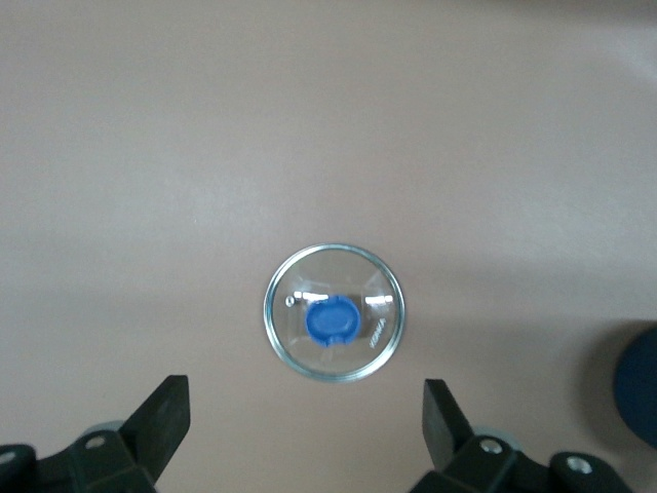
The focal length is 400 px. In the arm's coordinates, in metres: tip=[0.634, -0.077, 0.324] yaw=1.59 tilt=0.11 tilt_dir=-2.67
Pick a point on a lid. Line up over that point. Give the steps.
Lid: pixel (335, 326)
Where the gripper would land: (335, 308)
Offset right in the picture ≈ 0.000 m
Offset up in the picture ≈ -0.020 m
Picture right, in the arm's axes = (cos(yaw), sin(yaw)) = (cos(1.59), sin(1.59)) = (-0.019, 1.000)
Picture up, in the arm's axes = (-sin(yaw), cos(yaw)) = (-1.000, -0.019)
Move = offset right × picture right + offset up × picture up = 0.000 × (-0.019, 1.000) + (-0.020) × (-1.000, -0.019) = (0.020, 0.000) m
Target = tip + move = (0.634, -0.077) + (0.020, 0.000) = (0.654, -0.077) m
Length of the move = √(0.020² + 0.000²) = 0.02000 m
Lined up already (within 0.02 m)? 0.02000 ≥ 0.02, so no
